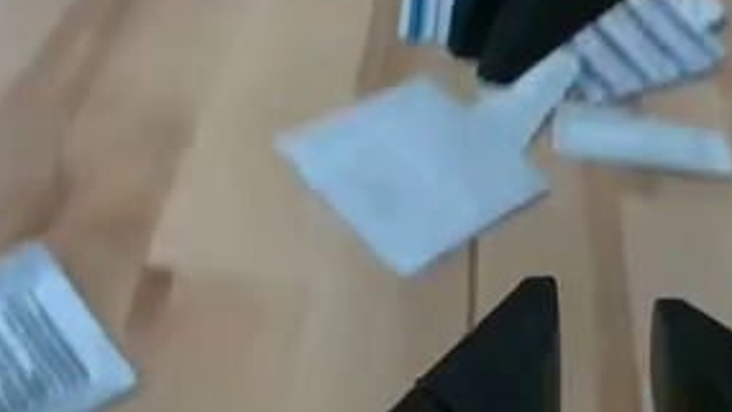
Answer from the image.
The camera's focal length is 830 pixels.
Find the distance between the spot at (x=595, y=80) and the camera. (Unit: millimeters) approximately 283 millimeters
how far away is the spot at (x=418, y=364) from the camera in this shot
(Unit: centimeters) approximately 20.9 centimeters
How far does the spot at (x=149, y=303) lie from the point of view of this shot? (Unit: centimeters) approximately 22.2 centimeters
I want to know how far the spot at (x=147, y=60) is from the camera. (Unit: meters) approximately 0.284 meters
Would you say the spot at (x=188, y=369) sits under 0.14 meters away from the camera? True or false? false
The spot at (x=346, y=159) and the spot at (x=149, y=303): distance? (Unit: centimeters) approximately 7.0 centimeters
